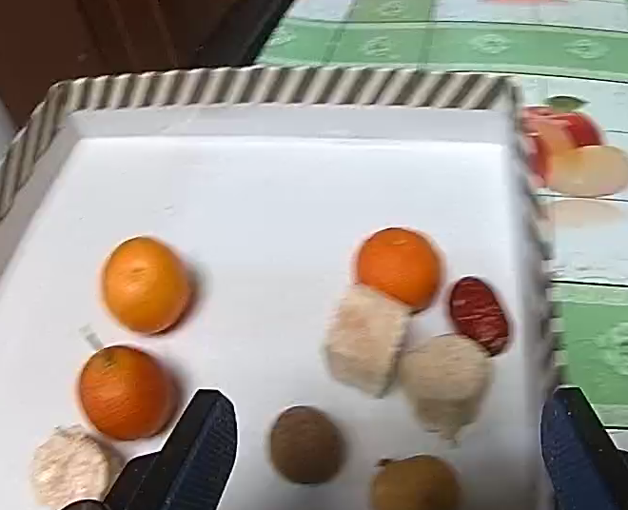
Given the surface at (578, 456) and the surface at (280, 229), return the one farther from the camera.
The surface at (280, 229)
what is distance of the surface at (612, 483) to the camera
78 millimeters
the surface at (343, 81) further from lens than the surface at (239, 505)
Reply YES or NO.
YES
Which of the surface at (86, 273) and the surface at (543, 287) is at the greater distance from the camera?
The surface at (86, 273)
